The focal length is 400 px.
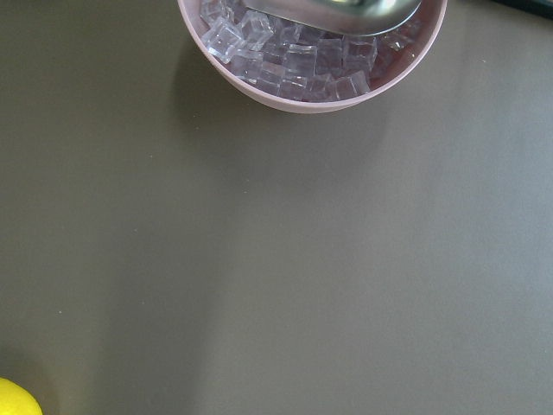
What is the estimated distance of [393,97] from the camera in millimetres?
382

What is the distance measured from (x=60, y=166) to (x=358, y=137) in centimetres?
27.3

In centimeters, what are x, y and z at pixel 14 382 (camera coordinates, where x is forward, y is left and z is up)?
(34.2, 22.7, -15.2)

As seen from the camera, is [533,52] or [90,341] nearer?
[90,341]

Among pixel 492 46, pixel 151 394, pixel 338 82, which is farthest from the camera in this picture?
pixel 492 46

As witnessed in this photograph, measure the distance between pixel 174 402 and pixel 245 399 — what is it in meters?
0.062

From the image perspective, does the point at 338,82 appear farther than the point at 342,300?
No

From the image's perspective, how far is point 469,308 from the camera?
0.368 metres

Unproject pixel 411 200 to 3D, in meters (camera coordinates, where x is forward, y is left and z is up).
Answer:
(0.374, -0.126, 0.006)

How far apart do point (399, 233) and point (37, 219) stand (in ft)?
1.074

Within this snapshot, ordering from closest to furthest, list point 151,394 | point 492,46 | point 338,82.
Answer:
point 338,82 → point 151,394 → point 492,46

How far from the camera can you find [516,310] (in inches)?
14.57

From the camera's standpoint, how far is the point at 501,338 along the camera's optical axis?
1.205ft

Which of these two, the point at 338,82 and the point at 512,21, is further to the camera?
the point at 512,21

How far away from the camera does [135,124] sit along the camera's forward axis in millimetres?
367

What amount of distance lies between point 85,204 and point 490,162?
1.240ft

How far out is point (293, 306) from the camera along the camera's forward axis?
0.360 metres

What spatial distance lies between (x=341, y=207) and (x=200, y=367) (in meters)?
0.191

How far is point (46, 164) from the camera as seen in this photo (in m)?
0.359

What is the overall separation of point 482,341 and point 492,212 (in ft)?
0.392

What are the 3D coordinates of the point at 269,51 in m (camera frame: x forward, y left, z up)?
(0.325, 0.007, 0.126)

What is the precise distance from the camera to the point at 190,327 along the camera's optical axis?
35.4 cm

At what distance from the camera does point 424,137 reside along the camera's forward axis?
380mm
